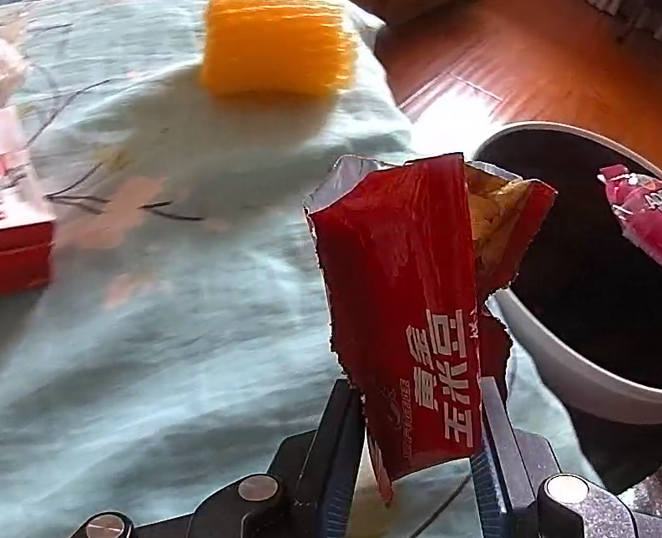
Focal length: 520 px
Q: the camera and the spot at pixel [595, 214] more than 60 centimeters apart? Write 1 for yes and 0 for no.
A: 0
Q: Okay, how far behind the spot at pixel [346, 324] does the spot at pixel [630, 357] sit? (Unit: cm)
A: 23.2 centimeters
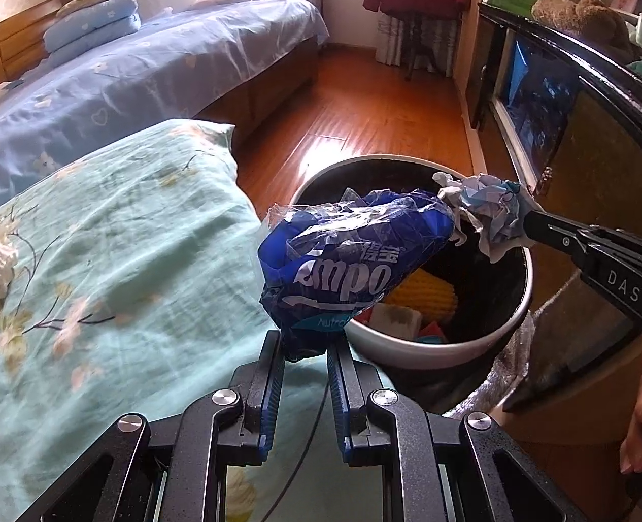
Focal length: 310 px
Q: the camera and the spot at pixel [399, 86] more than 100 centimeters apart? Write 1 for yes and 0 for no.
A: 1
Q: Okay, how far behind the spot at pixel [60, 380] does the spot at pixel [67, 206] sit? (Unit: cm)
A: 9.3 centimeters
